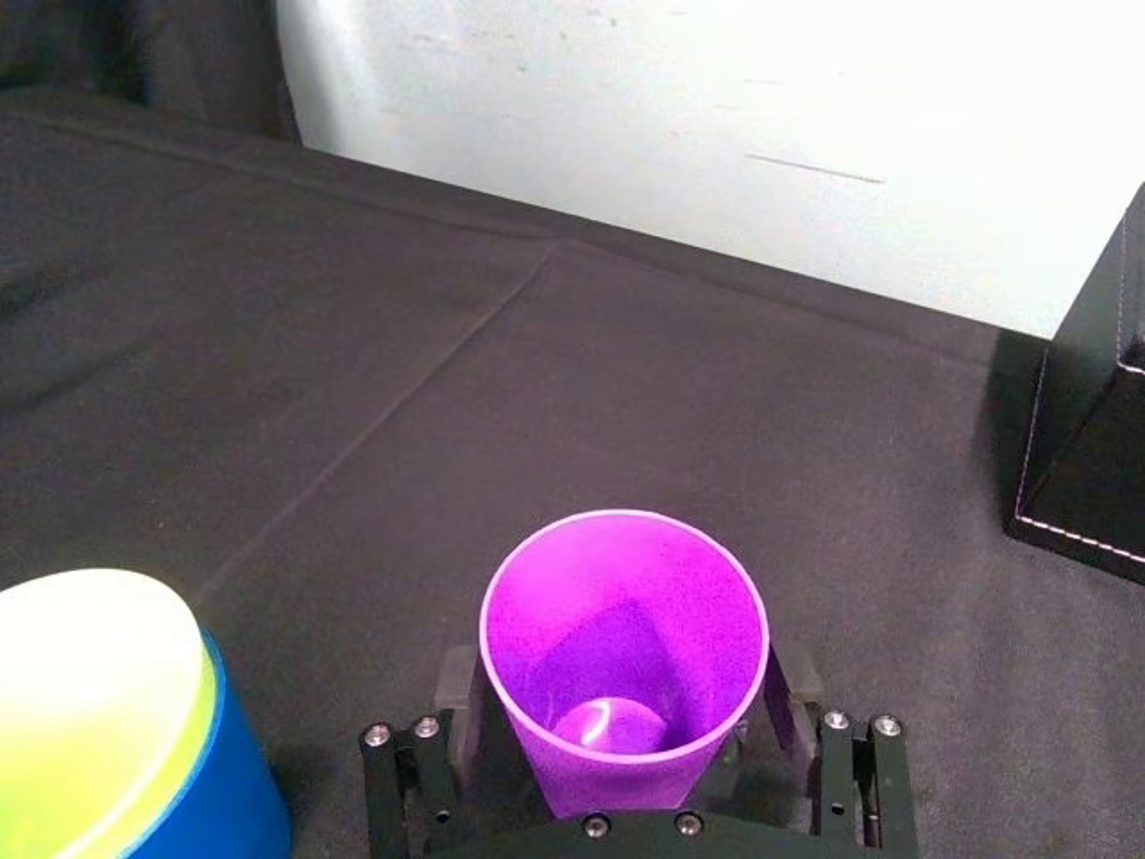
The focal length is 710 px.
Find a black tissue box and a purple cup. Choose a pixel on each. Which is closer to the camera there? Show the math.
Black tissue box: pixel (1079, 509), depth ≈ 25.2 cm
Purple cup: pixel (627, 625), depth ≈ 19.0 cm
Comparison: 19.0 < 25.2
Closer to the camera: purple cup
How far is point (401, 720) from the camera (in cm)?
22.4
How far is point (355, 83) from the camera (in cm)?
82.1
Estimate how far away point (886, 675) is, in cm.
23.4
